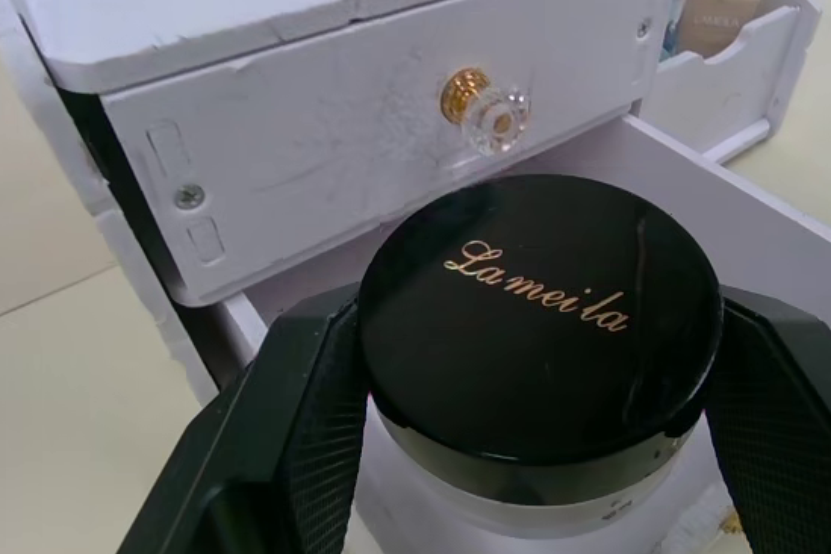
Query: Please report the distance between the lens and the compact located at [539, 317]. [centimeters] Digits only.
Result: 8.1
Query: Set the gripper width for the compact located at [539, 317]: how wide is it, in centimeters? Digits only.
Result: 4.6
